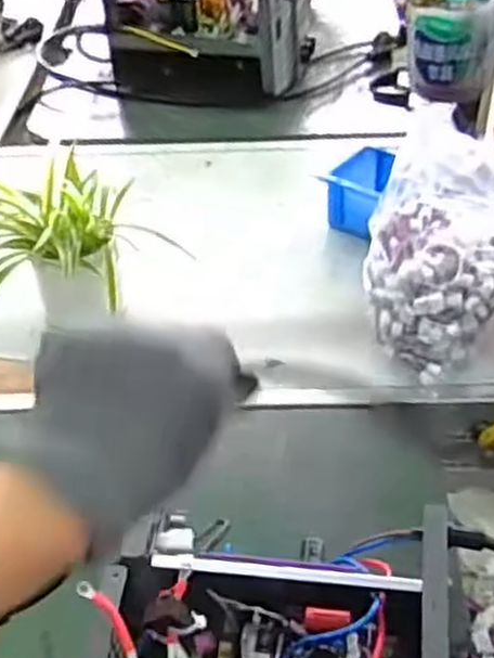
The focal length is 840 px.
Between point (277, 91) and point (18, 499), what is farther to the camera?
point (277, 91)

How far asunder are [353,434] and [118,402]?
1.559 feet

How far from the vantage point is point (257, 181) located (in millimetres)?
1179

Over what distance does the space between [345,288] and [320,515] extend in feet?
0.99

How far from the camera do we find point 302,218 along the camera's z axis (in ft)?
3.65

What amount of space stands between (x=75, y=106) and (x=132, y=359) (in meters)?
1.07

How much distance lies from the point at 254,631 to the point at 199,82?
0.99 metres

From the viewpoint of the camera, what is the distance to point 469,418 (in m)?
0.84

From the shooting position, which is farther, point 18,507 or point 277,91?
point 277,91

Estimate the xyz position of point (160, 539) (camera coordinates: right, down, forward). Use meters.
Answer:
(-0.058, 0.142, 0.559)

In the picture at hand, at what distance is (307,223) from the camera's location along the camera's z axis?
1105 millimetres

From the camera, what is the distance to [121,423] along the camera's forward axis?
366 millimetres

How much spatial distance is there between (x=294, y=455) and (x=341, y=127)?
66.5 centimetres

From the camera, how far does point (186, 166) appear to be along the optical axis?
1.19 metres

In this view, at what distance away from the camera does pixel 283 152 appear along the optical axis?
4.096 feet

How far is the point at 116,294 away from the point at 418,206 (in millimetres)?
331

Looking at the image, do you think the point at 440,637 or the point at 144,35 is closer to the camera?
the point at 440,637

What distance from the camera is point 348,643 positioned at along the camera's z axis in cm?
50.4

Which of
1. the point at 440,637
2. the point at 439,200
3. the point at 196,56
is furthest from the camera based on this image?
the point at 196,56

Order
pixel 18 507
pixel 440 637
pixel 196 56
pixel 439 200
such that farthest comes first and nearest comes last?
pixel 196 56 → pixel 439 200 → pixel 440 637 → pixel 18 507

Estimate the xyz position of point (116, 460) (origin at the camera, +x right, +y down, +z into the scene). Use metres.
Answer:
(-0.057, 0.058, 0.365)

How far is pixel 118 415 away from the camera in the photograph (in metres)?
0.36

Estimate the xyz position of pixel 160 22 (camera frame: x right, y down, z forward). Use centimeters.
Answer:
(-12.9, -45.9, 132.1)
